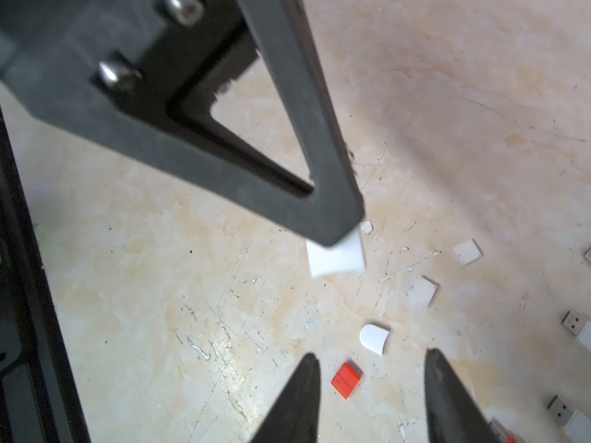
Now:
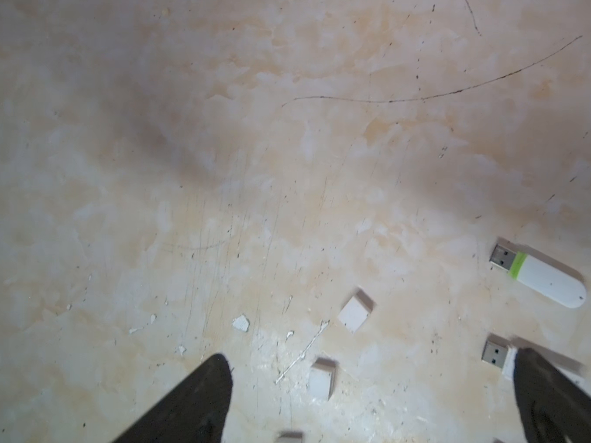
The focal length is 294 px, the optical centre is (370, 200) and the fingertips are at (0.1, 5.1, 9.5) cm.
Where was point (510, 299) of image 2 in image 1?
out of view
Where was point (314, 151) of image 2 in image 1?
[464, 134]
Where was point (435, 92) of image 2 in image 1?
[565, 134]
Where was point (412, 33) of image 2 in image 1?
[557, 94]
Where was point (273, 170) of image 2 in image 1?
[428, 134]
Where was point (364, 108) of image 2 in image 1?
[510, 123]
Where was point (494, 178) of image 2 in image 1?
out of view
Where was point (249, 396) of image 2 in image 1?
[352, 283]
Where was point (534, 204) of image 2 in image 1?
out of view
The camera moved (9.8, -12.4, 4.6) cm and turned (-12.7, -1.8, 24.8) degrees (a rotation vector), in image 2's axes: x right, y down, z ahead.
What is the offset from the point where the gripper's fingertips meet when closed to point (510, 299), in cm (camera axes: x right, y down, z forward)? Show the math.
Same point in image 1: out of view, so can't triangulate
Estimated depth ≈ 18.5 cm
Right of the camera ≈ 8.8 cm
Down from the camera ≈ 5.9 cm
Offset = (right, down, depth) − fingertips = (8.8, 5.9, 18.5) − (0.1, 5.1, 9.5) = (8.7, 0.8, 9.0) cm
Would the fingertips close on that exact spot? no
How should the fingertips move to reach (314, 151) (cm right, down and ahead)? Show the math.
Same point in image 1: (464, 134)
Lens distortion: small
With the camera's turn undone = (464, 134) rotated by (12.7, 1.8, -24.8) degrees = (428, 21)
Shift in y = 21 − 151 = -130 px
Pixels from centre = 21 − 200 = -179 px
Depth = (focal length × move down − pixels from centre × move ahead) / shift = (294 × (-12.4) − (-179) × 4.6) / (-130) = (-3645.6 − (-823.4)) / (-130) = -2822.2 / (-130) = 21.7 cm
Right of the camera ≈ -4.1 cm
Down from the camera ≈ -3.4 cm
Offset = (right, down, depth) − fingertips = (-4.1, -3.4, 21.7) − (0.1, 5.1, 9.5) = (-4.2, -8.5, 12.2) cm
Would the fingertips close on that exact spot? no
